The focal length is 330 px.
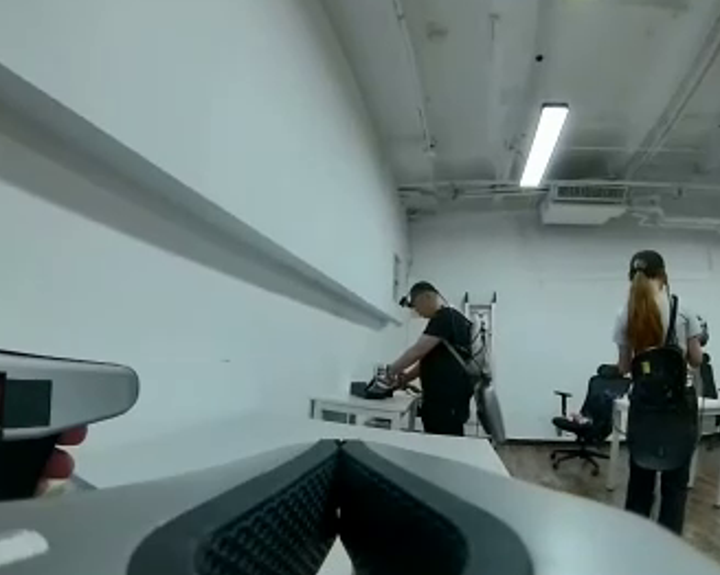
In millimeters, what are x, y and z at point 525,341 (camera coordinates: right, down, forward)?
(2072, 670, 3887)

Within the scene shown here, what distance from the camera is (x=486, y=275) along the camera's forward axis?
422.3 cm

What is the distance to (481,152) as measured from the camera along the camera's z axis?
346.3cm

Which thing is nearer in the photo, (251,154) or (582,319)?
(251,154)

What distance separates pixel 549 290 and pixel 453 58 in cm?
301.4

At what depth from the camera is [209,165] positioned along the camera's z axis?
3.067 ft

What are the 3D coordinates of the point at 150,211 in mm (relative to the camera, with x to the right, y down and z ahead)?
(-635, -231, 889)

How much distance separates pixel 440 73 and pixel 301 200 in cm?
191.2

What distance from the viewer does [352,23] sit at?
1.957 meters

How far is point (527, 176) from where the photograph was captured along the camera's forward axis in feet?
9.786

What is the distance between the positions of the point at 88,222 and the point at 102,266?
0.392ft

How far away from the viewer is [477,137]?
3236 millimetres

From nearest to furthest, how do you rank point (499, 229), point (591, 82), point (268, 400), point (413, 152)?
point (268, 400), point (591, 82), point (413, 152), point (499, 229)

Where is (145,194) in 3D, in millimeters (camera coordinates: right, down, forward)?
(-641, -282, 868)

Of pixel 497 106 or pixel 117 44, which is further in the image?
pixel 497 106

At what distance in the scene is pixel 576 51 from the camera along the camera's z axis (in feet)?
6.700

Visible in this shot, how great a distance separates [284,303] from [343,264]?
1.810 ft

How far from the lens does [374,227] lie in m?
2.879

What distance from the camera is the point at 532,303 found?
3974 millimetres

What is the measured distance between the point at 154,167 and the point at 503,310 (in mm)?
4115

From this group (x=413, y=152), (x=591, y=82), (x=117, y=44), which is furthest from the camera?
(x=413, y=152)

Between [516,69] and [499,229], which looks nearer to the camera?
[516,69]

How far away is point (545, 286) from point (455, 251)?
1270mm
